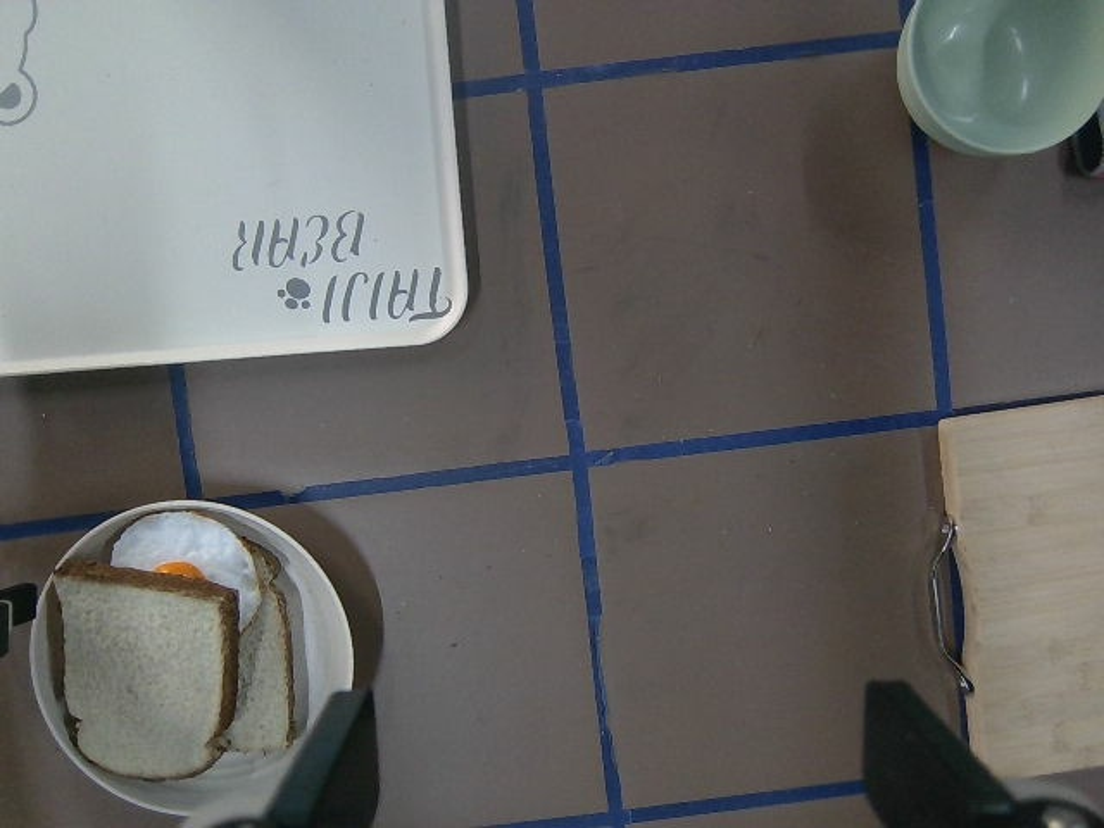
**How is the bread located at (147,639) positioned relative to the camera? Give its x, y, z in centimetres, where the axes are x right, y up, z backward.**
(-24.3, -13.4, -47.6)

